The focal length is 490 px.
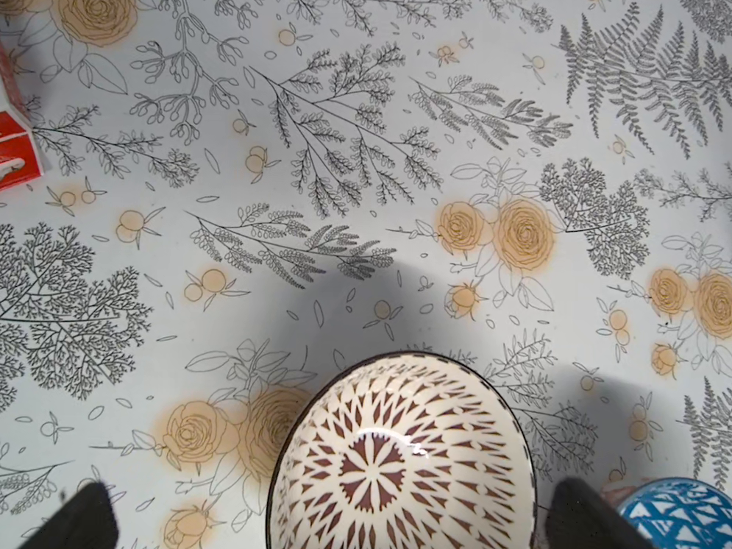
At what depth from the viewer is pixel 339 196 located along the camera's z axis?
266 mm

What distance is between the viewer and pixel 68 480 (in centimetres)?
22.0

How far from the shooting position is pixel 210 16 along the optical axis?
0.25 m

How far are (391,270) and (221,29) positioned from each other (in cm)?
15.2

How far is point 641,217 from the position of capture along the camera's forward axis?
1.083ft

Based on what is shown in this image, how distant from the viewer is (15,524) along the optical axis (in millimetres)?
213

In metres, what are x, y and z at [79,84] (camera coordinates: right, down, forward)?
(-0.141, -0.088, 0.225)

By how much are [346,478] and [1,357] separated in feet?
0.54

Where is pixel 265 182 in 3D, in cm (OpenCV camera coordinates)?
(-5.3, -4.6, 25.4)

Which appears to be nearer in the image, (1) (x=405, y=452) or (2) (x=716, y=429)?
(1) (x=405, y=452)

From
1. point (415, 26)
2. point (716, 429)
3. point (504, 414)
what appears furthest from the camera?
point (716, 429)

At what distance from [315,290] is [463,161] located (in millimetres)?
113

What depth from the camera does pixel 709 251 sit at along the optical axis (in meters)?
0.35

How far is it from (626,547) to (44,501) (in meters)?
0.23

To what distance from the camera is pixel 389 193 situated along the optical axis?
0.28 meters

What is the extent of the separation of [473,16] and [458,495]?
0.25 m

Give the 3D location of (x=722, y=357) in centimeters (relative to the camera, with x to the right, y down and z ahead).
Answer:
(22.6, 4.7, 34.4)

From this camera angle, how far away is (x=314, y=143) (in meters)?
0.26

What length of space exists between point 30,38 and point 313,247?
16.9 cm

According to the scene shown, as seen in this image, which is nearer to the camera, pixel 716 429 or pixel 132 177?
pixel 132 177

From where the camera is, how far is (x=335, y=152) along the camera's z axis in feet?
0.88

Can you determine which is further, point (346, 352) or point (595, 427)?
point (595, 427)

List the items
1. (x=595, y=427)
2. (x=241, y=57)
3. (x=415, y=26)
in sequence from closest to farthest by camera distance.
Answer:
(x=241, y=57) < (x=415, y=26) < (x=595, y=427)
